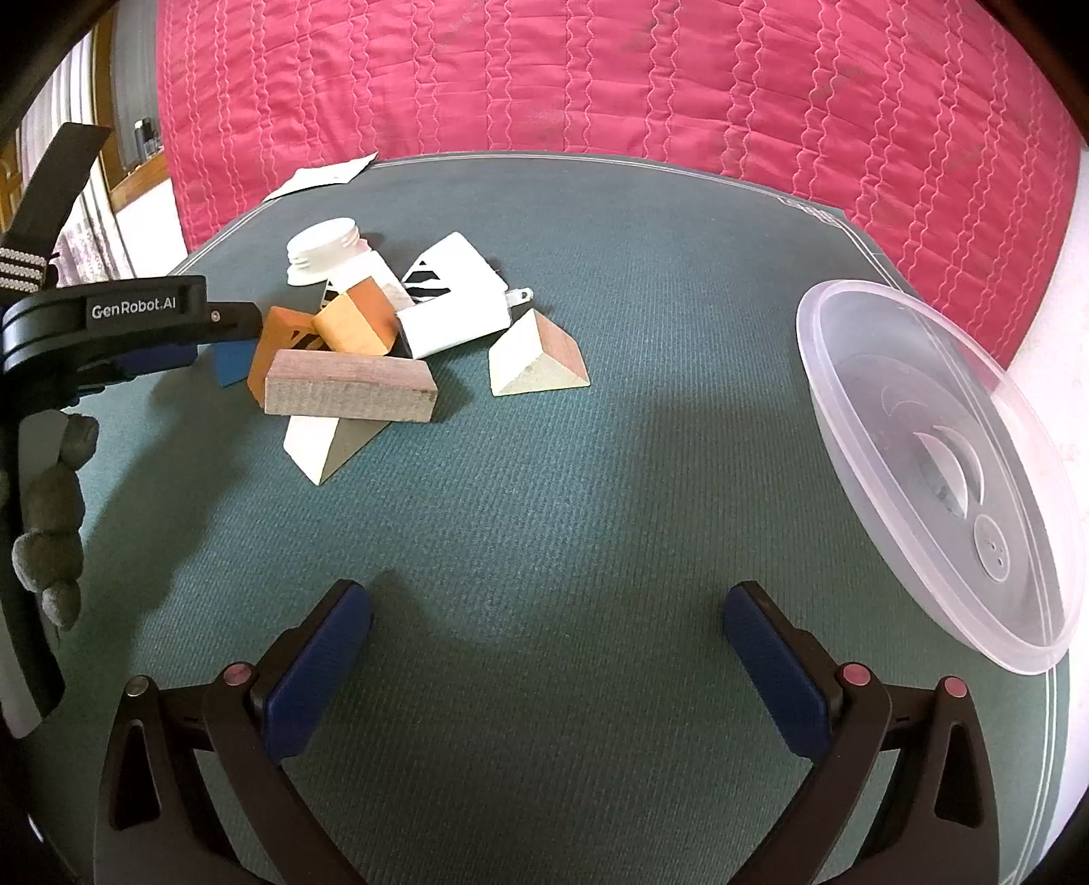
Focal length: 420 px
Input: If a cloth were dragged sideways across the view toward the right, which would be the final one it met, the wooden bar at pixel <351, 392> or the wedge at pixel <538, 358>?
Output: The wedge
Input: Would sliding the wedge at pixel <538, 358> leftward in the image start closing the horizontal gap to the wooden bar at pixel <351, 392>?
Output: Yes
